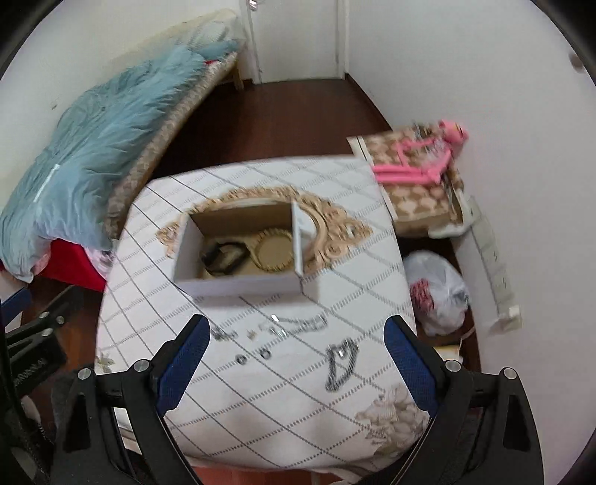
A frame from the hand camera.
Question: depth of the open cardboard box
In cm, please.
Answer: 29.6 cm

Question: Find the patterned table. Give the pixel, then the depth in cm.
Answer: <346, 299>, 32.4 cm

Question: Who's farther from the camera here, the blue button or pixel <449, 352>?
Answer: not in view

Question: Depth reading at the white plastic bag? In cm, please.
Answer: 56.0 cm

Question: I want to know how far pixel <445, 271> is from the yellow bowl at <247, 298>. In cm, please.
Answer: not in frame

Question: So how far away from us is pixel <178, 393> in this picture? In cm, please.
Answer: 7.1 cm

